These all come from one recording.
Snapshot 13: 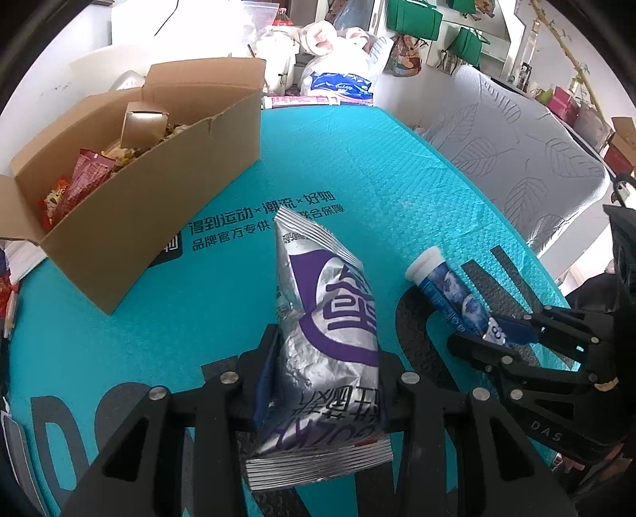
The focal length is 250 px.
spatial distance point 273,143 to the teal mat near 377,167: 0.134 metres
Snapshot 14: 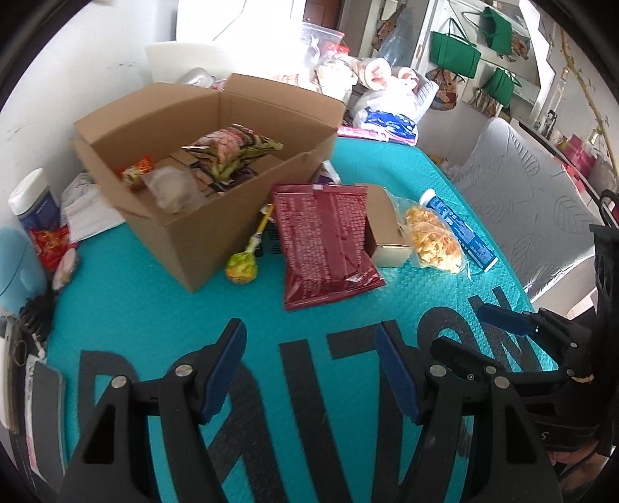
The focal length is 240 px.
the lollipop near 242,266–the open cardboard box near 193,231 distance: 0.056 metres
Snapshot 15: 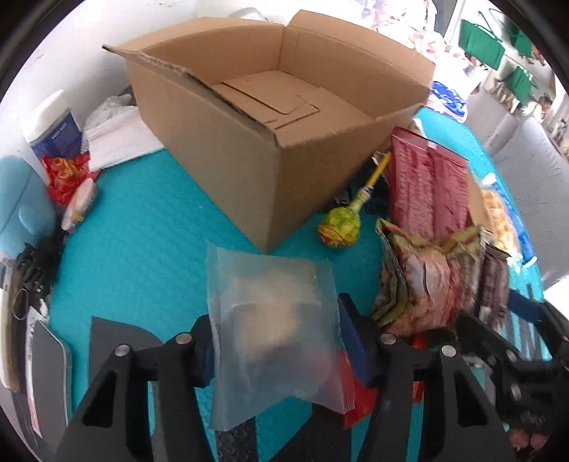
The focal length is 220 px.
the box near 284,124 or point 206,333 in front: point 206,333
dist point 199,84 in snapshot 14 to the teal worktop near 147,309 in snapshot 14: 0.504 metres
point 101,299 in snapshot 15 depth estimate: 0.110 metres
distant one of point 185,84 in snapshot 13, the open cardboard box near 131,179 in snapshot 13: point 185,84 in snapshot 13
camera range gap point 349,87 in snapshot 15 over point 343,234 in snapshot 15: 0.100 metres
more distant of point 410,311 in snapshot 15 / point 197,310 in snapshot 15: point 197,310 in snapshot 15
